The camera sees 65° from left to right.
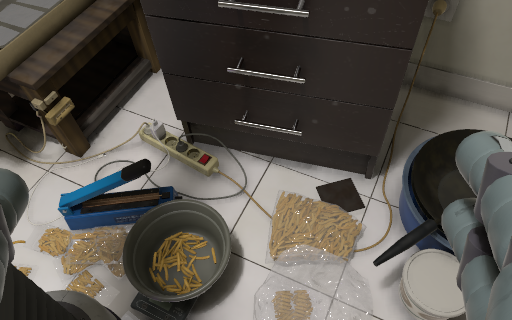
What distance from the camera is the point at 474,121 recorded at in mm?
1247

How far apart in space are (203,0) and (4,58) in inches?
21.64

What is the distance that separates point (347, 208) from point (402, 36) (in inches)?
19.58

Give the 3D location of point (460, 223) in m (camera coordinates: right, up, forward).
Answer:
(0.061, -0.019, 0.122)

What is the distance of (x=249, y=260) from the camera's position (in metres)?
1.02

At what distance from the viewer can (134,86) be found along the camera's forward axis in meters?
1.42

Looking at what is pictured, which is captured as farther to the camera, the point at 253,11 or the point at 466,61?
the point at 466,61

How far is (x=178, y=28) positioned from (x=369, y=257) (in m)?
0.70

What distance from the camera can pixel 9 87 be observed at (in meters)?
1.08

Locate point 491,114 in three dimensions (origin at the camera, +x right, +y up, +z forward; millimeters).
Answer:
(732, 141, 1260)

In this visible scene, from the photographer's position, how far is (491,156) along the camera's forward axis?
0.338 ft

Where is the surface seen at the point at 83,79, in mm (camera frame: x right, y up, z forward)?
(-576, 269, 1353)

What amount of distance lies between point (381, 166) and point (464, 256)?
1.10 metres

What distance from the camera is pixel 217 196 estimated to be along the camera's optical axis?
1.14 m

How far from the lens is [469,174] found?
112 mm

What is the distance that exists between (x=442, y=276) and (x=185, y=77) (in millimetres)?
737

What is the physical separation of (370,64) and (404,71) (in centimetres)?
6.7

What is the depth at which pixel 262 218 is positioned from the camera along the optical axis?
108.6 cm

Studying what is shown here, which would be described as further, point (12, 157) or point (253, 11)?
point (12, 157)

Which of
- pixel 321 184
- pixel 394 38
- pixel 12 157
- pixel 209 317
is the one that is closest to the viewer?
pixel 394 38

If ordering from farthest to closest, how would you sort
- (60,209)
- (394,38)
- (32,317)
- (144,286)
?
(60,209) → (144,286) → (394,38) → (32,317)

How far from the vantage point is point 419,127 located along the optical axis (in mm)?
1244
